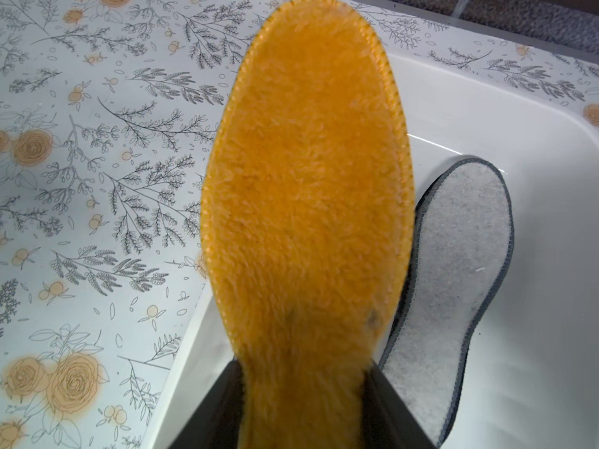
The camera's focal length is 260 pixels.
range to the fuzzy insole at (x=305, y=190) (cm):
10
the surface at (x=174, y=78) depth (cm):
29
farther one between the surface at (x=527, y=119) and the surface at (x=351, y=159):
surface at (x=527, y=119)
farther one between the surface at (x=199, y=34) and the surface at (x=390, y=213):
surface at (x=199, y=34)
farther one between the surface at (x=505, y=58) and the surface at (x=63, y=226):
surface at (x=505, y=58)
